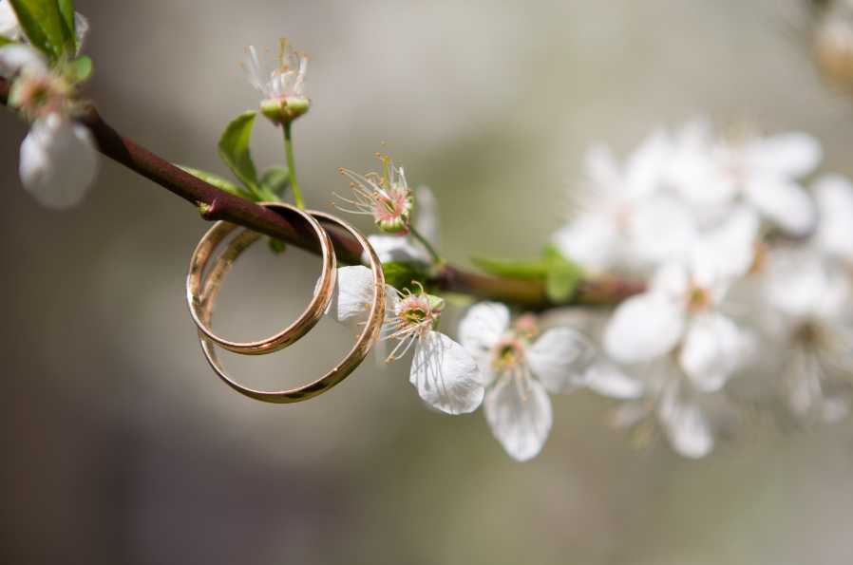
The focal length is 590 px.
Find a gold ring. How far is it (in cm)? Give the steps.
Pixel: (335, 371)
Endpoints: (202, 318), (383, 320)
Apparent size = √((383 − 202)² + (320 − 318)²) = 181 px
Real size ≈ 1.9 cm
Distance = focal length × real size / apparent size = 590 × 1.9 / 181 = 6.2 cm
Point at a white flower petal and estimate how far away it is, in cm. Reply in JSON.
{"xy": [57, 161], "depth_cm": 5.4}
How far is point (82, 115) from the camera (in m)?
0.057
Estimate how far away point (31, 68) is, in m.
0.054
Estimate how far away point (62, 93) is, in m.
0.056
